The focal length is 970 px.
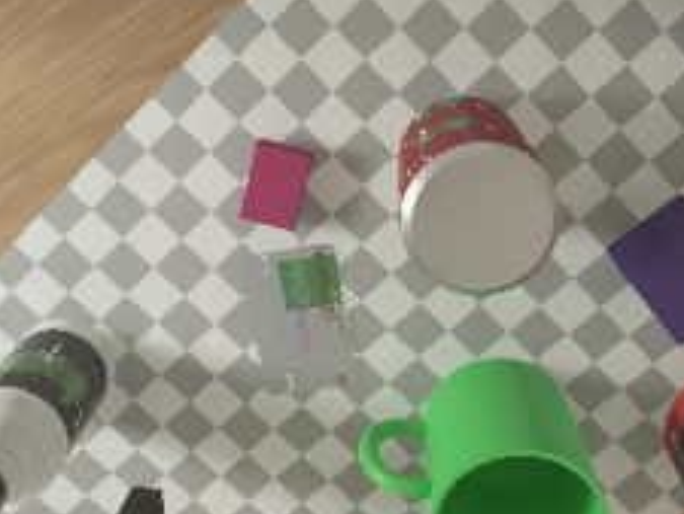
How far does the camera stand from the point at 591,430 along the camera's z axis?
1.845 feet

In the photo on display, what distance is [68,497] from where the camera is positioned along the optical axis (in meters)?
0.59

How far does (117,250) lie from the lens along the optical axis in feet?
1.77

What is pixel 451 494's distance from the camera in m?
0.55

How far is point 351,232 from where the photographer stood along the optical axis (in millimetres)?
531

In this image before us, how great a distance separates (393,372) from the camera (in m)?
0.56

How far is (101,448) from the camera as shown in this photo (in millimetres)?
581
